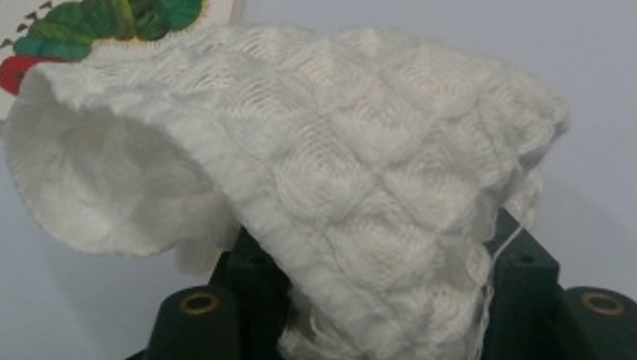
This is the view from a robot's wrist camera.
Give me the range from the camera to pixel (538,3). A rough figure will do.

10 inches

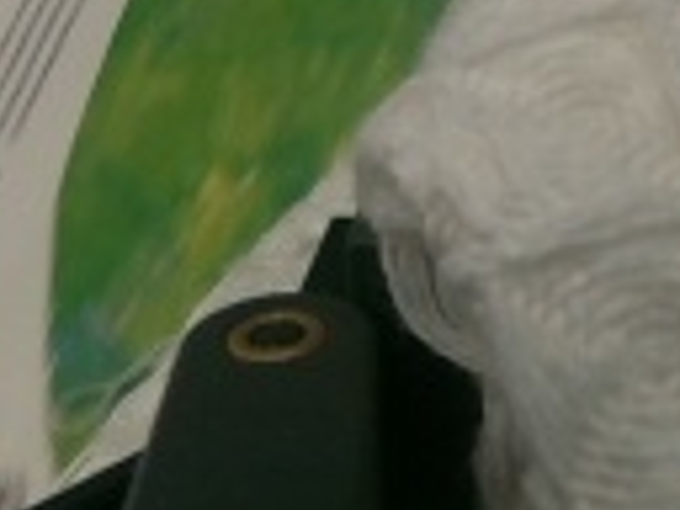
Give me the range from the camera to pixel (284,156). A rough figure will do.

5 inches

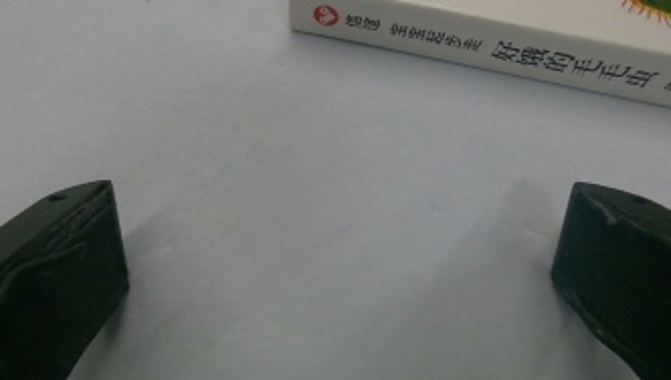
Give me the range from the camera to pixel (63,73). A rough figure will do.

5 inches

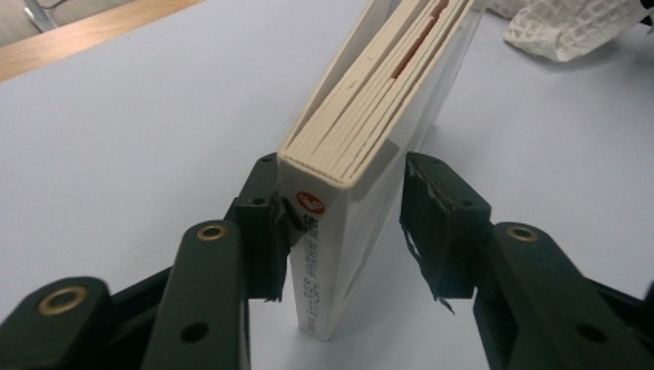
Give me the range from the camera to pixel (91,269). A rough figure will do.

7 inches

